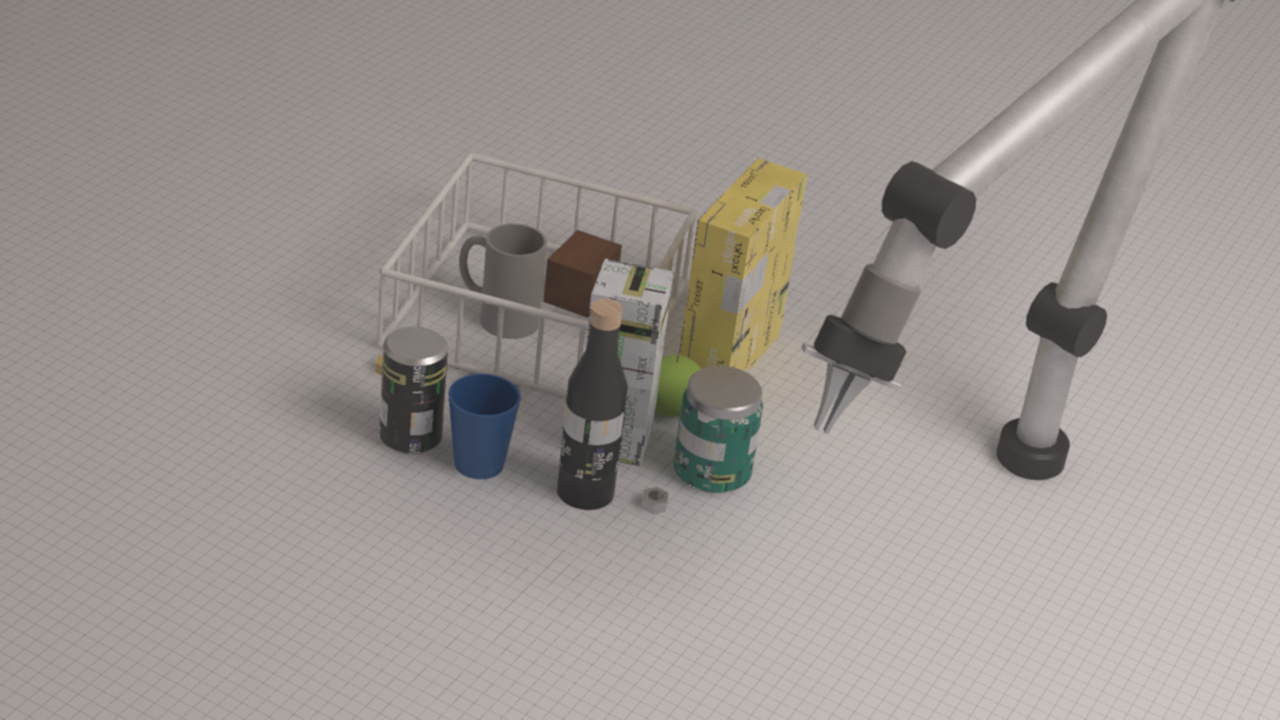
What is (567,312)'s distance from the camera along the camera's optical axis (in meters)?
2.603

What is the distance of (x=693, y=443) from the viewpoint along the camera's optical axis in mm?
2330

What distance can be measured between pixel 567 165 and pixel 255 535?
2.664ft

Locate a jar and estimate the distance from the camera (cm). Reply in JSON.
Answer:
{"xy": [718, 429], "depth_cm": 230.7}

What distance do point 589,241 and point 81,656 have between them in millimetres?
817

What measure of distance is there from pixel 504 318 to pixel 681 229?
0.227 m

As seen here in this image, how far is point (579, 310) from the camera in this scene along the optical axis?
2598 millimetres

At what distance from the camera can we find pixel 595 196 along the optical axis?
110.82 inches

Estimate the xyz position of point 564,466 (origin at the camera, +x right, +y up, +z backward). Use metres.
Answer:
(-0.076, -0.108, -2.302)

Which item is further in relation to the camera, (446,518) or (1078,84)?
(446,518)

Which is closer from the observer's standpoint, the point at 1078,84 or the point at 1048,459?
the point at 1078,84

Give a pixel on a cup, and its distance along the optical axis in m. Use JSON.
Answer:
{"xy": [482, 423], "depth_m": 2.285}

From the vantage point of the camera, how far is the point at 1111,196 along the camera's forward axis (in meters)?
2.286

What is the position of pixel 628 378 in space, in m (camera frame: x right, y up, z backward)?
(-0.012, -0.019, -2.323)

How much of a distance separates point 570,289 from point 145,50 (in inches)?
30.50

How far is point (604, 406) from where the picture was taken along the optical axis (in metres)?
2.242

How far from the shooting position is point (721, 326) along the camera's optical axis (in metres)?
2.444

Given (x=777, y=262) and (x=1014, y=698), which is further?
(x=777, y=262)

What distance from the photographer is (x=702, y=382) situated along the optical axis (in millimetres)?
2328
